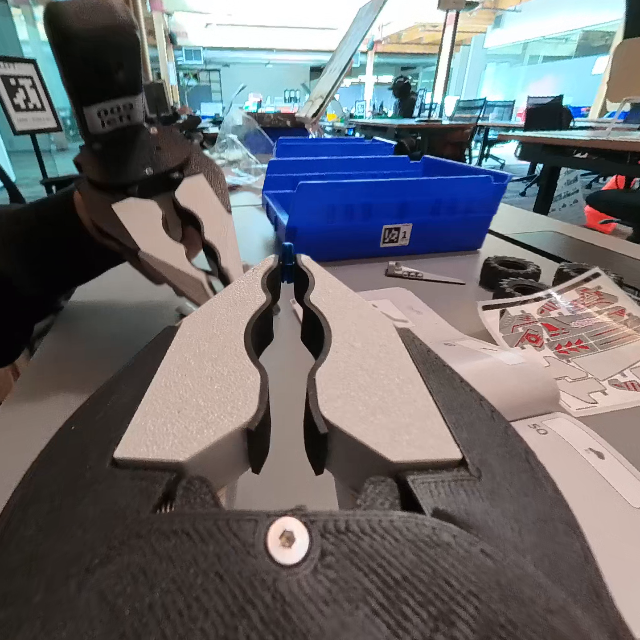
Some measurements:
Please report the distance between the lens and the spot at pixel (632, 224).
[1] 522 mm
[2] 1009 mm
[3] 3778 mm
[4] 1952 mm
[4] 1952 mm

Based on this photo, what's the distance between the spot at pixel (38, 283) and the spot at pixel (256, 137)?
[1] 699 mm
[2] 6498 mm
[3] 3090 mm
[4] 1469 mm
[1] 699 mm

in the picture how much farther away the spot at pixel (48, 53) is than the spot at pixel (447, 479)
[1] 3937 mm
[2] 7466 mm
[1] 3937 mm

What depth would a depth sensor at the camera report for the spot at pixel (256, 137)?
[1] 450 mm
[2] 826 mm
[2] 826 mm

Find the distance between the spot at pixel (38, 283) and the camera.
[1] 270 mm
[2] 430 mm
[1] 270 mm

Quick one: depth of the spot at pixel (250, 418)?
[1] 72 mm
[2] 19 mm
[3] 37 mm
[1] 72 mm

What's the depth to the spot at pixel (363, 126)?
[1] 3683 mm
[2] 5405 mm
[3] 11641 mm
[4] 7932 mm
[1] 3683 mm

